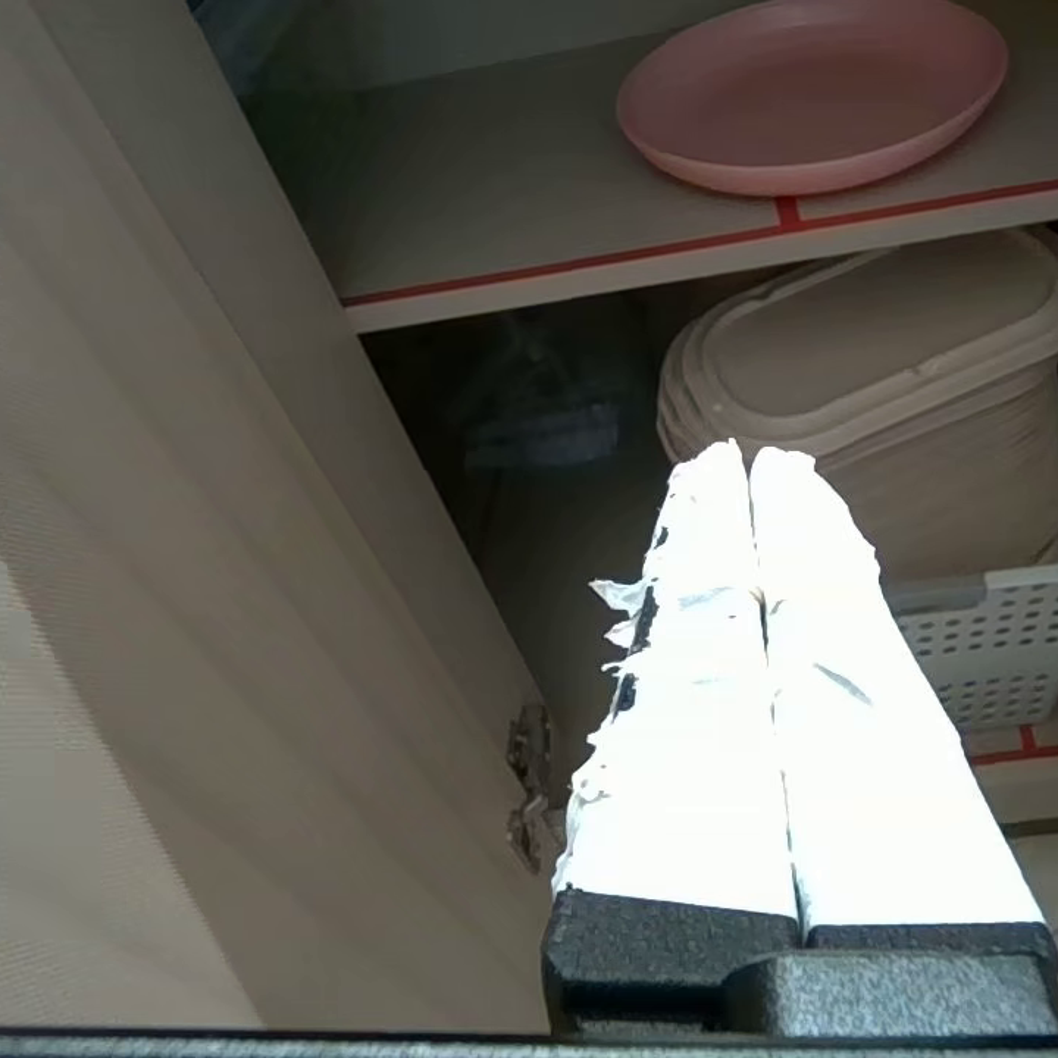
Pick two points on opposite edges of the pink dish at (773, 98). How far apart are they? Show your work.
Physical size ~ 19.6 cm
Opposite edges: (619, 98), (991, 98)
Apparent size = 991 - 619 = 372 px
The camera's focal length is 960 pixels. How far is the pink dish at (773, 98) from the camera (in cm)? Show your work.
Distance = focal length * physical size / apparent size = 960 * 19.6 / 372 = 50.6 cm
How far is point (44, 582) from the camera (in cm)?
26.5
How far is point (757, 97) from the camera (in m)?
0.536
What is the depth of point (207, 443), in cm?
34.1
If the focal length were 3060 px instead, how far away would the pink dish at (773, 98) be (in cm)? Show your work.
Distance = focal length * physical size / apparent size = 3060 * 19.6 / 372 = 161.2 cm
